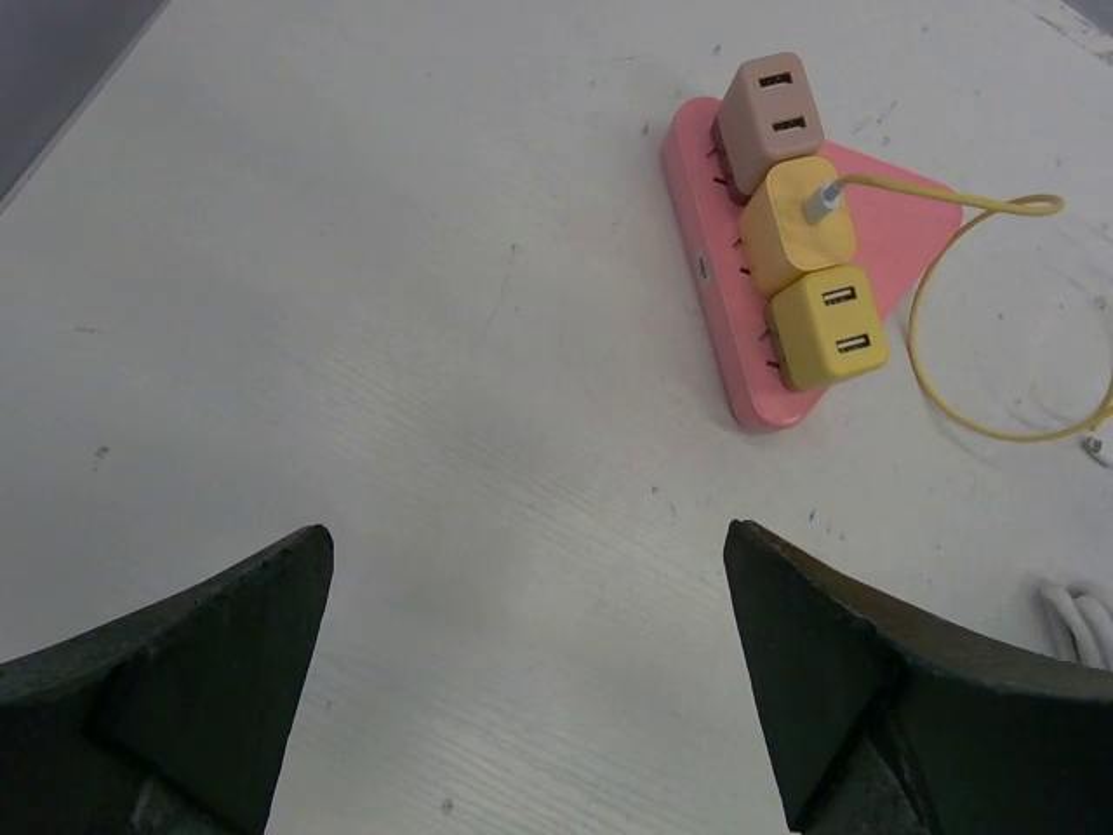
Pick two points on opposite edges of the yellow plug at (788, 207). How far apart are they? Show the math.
True size ≈ 4.2 cm
Edge pixels: (776, 166), (808, 272)
Size in pixels = √((808 - 776)² + (272 - 166)²) = 111 px
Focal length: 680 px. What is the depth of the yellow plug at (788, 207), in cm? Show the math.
Distance = focal length · true size / size in pixels = 680 · 4.2 / 111 = 25.7 cm
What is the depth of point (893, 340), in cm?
33.7
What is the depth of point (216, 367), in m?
0.27
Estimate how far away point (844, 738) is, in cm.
9.0
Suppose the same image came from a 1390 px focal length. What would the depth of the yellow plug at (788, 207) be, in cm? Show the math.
Distance = focal length · true size / size in pixels = 1390 · 4.2 / 111 = 52.6 cm
